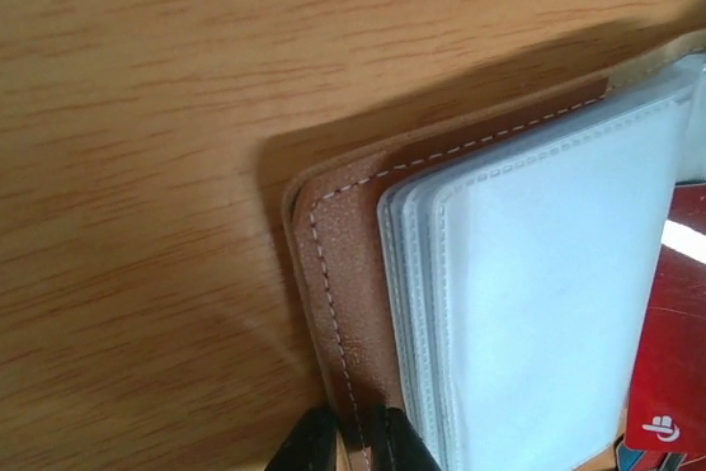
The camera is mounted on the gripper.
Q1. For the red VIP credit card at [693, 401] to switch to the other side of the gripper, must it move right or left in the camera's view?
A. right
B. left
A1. B.

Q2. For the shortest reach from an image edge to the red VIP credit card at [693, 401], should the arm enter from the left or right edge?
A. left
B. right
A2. B.

